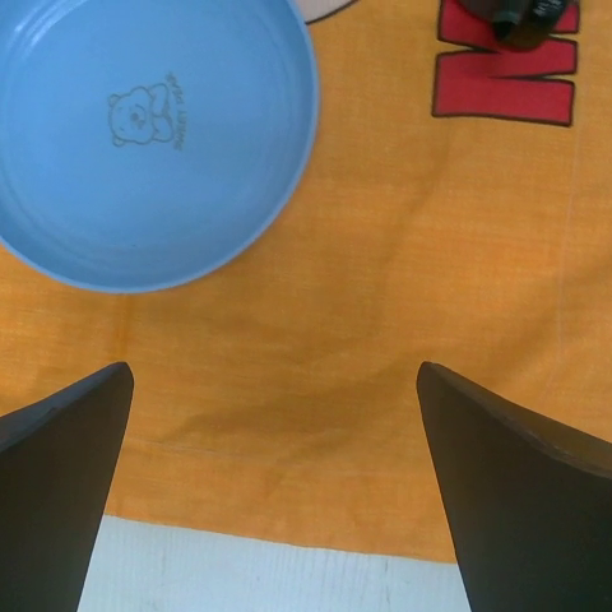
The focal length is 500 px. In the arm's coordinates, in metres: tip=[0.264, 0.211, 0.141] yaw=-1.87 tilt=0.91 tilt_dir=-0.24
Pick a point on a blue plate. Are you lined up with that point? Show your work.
Blue plate: pixel (133, 137)
Going straight down, the gripper lands at: (290, 349)
Offset right in the image ≈ -0.088 m
Offset up in the image ≈ 0.120 m
Image right, in the arm's axes = (cos(yaw), sin(yaw)) = (cos(-1.87), sin(-1.87)) = (-0.295, -0.956)
Image up, in the arm's axes = (-sin(yaw), cos(yaw)) = (0.956, -0.295)
Move = offset right × image right + offset up × image up = -0.088 × (-0.295, -0.956) + 0.120 × (0.956, -0.295) = (0.141, 0.049) m
Goal = tip + move = (0.264, 0.211) + (0.141, 0.049) = (0.405, 0.260) m
Distance to move = √(0.141² + 0.049²) = 0.149 m
Lined up (within 0.02 m)? 0.149 ≥ 0.02, so no
